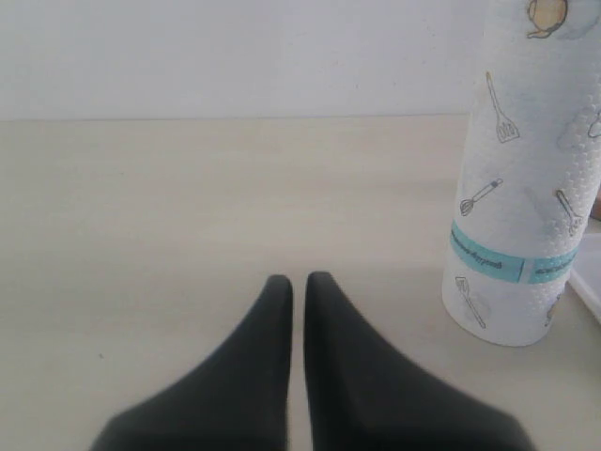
**How much left-right adjustment before the fingers are lined up with the white tray near (585, 281), in m? Number only. Use signs: + is right.**
0.232

**Current distance from fingertips to the white paper towel roll near (531, 173), in m? Number only.**
0.199

**In the direction the gripper is pointing, how far off is the white tray near (585, 281), in m? Number only.**
0.234

